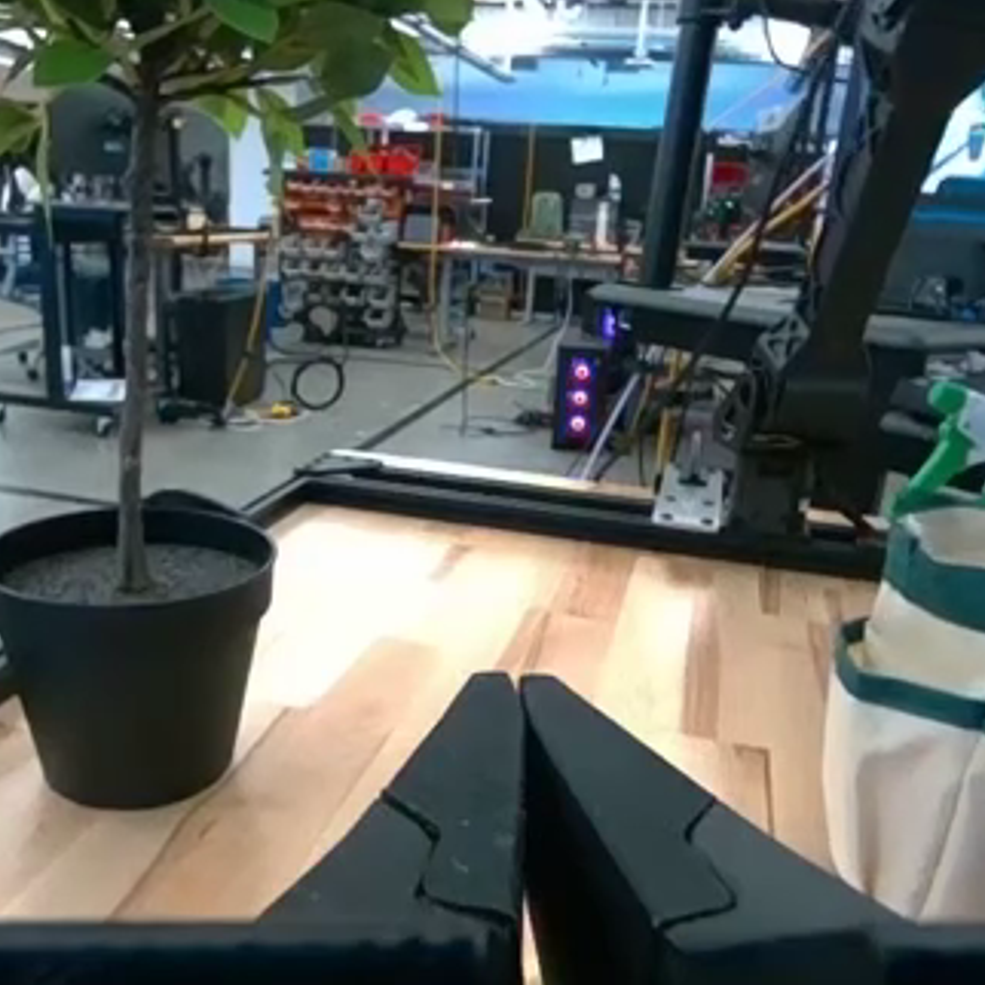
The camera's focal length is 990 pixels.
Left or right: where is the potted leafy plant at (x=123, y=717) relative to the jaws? left
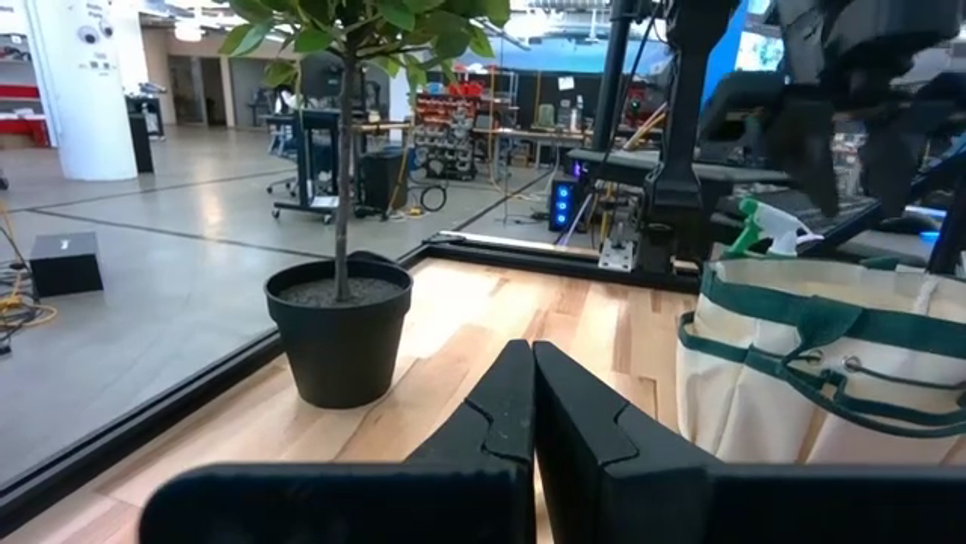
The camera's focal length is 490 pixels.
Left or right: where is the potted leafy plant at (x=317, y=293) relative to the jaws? left
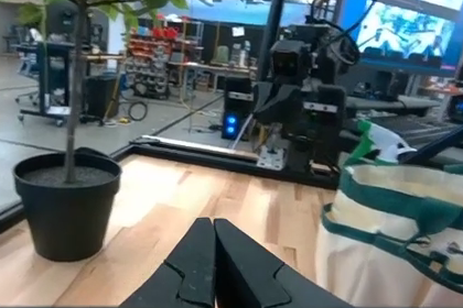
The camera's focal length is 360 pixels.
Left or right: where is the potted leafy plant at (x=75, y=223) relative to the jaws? left
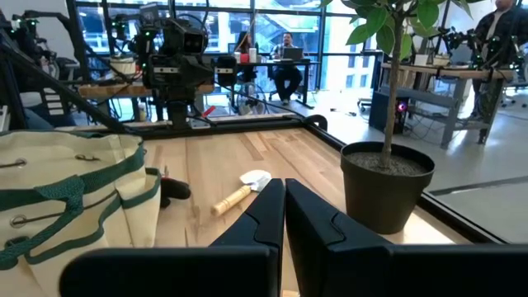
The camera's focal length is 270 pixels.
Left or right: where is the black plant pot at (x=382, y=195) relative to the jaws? right
